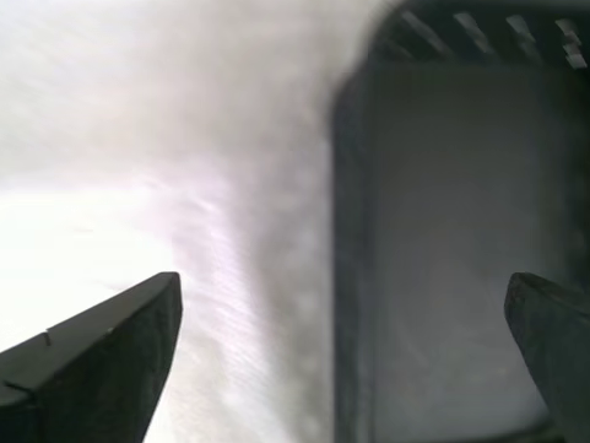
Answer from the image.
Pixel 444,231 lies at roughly 0.207 m from the camera.
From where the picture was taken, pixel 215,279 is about 0.188 m away.
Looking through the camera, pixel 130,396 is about 0.082 m away.
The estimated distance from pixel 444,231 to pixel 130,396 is 0.158 m.
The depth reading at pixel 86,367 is 0.068 m.
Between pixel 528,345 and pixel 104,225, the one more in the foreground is pixel 528,345.
